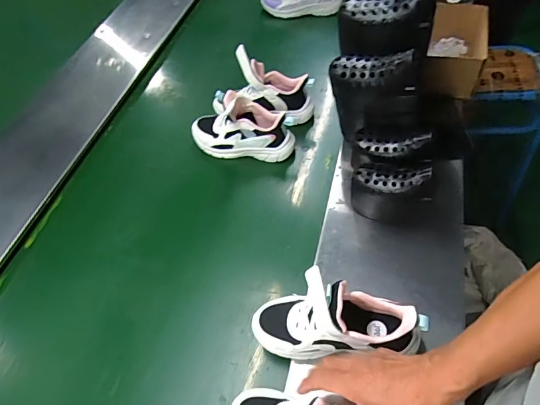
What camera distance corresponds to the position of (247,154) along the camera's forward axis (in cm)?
82.5

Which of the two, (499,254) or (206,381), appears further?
(499,254)

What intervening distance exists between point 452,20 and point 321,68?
321 millimetres

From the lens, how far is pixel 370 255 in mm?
661

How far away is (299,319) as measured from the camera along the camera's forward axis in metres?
0.530

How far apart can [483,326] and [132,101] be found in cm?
89.4

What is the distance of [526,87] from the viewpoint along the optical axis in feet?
3.434

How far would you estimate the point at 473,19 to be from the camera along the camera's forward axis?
870mm

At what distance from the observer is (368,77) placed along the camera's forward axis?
61.3 centimetres

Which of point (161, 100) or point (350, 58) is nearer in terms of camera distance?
point (350, 58)

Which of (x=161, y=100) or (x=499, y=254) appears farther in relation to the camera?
(x=499, y=254)

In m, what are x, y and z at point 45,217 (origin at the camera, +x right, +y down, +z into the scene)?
(-0.463, 0.031, 0.797)

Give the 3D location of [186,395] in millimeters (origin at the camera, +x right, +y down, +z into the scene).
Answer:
(-123, 284, 569)

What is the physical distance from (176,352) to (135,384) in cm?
7.2

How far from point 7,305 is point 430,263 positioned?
2.385 ft

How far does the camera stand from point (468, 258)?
1.282 meters

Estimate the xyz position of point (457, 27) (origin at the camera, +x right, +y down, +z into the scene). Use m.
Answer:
(0.430, -0.401, 0.882)

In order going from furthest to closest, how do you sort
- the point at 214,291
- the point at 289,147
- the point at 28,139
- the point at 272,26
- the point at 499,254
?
the point at 499,254
the point at 272,26
the point at 28,139
the point at 289,147
the point at 214,291

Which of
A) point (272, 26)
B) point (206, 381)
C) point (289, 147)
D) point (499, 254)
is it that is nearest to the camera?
point (206, 381)

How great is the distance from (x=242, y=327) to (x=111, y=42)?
938 millimetres

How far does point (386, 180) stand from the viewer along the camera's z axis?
0.604 meters

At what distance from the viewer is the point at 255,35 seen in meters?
1.092

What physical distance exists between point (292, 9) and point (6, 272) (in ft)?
3.200
